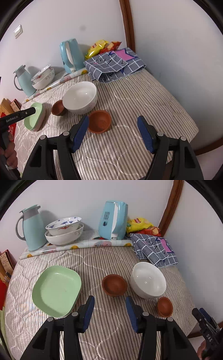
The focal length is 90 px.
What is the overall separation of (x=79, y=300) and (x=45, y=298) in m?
0.106

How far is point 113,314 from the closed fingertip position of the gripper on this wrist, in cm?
10.8

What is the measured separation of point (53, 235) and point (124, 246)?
0.332m

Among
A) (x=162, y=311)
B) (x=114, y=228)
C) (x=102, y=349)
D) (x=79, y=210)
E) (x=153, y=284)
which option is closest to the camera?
(x=102, y=349)

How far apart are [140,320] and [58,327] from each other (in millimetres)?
80

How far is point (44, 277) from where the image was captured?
0.693 feet

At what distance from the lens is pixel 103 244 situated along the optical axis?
352 mm

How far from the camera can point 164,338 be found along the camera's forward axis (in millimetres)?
48

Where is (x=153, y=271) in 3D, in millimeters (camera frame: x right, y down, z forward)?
(150, -17, 266)

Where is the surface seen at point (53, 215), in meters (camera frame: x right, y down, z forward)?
(-0.317, -0.338, 0.304)

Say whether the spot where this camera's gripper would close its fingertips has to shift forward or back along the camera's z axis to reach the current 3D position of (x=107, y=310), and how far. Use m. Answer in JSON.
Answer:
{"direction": "forward", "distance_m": 0.087}

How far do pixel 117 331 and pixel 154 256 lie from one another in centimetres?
29.6

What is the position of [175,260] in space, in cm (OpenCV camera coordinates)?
(36.3, -9.0, 36.8)

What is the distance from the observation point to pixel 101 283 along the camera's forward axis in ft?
0.866

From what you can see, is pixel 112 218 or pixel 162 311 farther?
pixel 112 218

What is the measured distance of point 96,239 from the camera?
398 millimetres

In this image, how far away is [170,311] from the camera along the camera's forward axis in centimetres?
20.6

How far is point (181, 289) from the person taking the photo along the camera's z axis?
0.306m

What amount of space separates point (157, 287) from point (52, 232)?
17.75 inches

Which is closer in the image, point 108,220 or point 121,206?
point 121,206

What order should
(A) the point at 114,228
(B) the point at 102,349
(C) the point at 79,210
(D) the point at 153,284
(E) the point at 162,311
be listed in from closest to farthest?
(B) the point at 102,349
(E) the point at 162,311
(D) the point at 153,284
(A) the point at 114,228
(C) the point at 79,210

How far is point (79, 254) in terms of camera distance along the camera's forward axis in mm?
322

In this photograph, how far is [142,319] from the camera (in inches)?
2.82

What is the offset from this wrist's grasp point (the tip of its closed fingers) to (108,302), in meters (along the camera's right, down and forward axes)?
(-0.003, 0.040, 0.101)

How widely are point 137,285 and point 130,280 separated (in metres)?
0.039

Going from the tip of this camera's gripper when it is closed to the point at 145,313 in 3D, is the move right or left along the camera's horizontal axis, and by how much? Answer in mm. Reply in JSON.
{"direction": "right", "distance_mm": 36}
